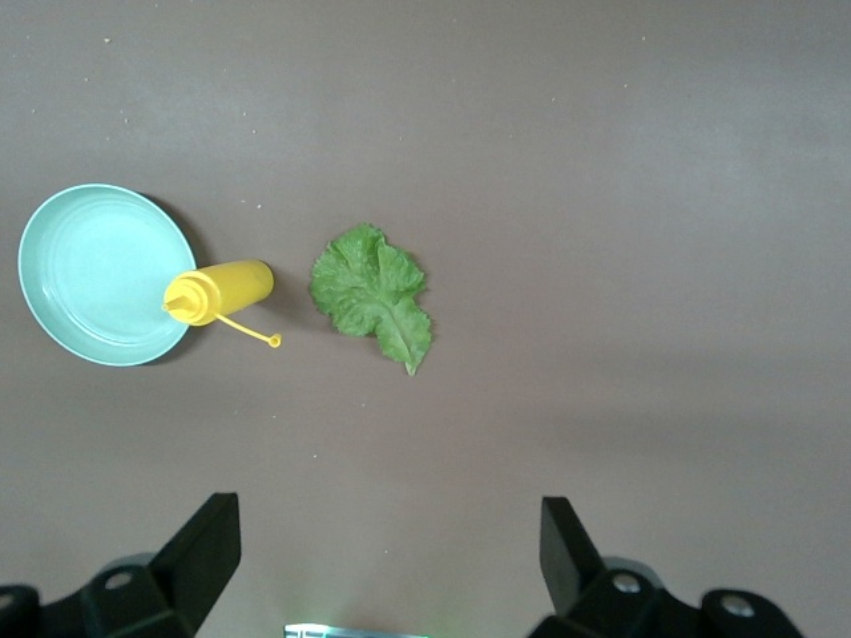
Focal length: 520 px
The green lettuce leaf: nearer than 80 cm to the end effector's fingertips? yes
What left-right and up-down translation of the end effector aligns it with the yellow squeeze bottle, leaving depth alone? [cm] Positive means right and up. -17.5, 5.0
Is the gripper going to be short of the yellow squeeze bottle even after moving 20 cm in the direction it points? yes
